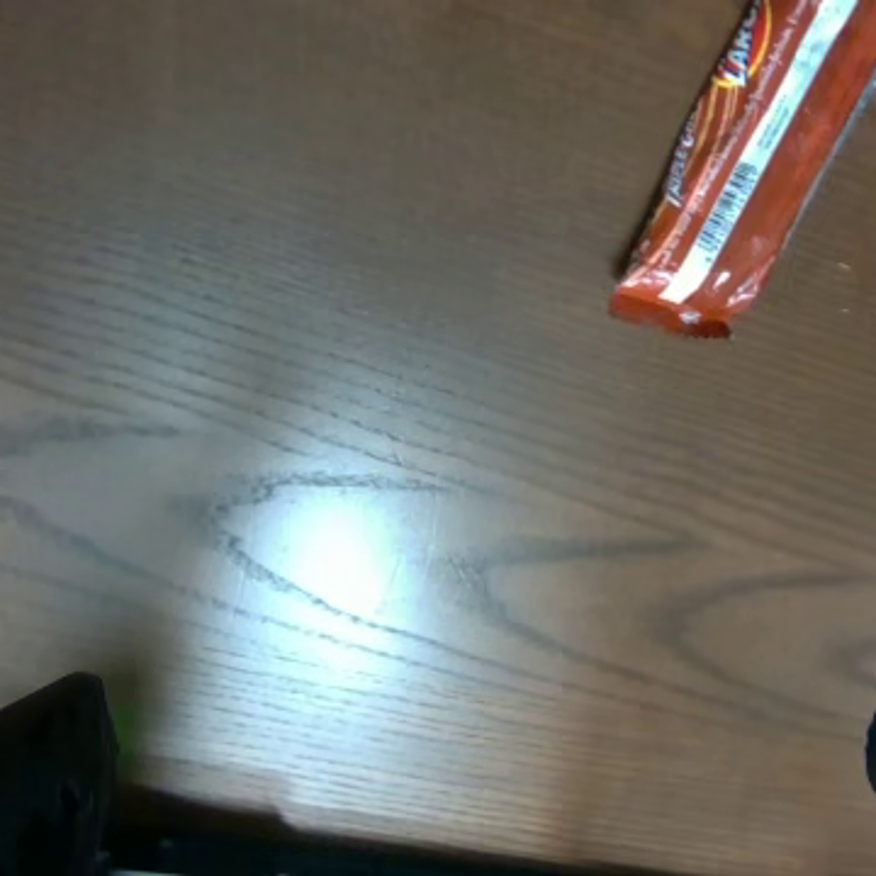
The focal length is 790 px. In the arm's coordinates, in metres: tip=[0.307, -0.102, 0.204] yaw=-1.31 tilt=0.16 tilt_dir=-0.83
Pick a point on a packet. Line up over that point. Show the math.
Packet: at (801, 69)
Going straight down, the gripper lands at: (403, 315)
Offset right in the image ≈ 0.128 m
Offset up in the image ≈ 0.085 m
Image right, in the arm's axes = (cos(yaw), sin(yaw)) = (cos(-1.31), sin(-1.31)) = (0.258, -0.966)
Image up, in the arm's axes = (-sin(yaw), cos(yaw)) = (0.966, 0.258)
Move = offset right × image right + offset up × image up = 0.128 × (0.258, -0.966) + 0.085 × (0.966, 0.258) = (0.115, -0.102) m
Target = tip + move = (0.307, -0.102) + (0.115, -0.102) = (0.422, -0.204) m
Distance to move = √(0.115² + (-0.102)²) = 0.154 m
Already lined up (within 0.02 m)? 0.154 ≥ 0.02, so no
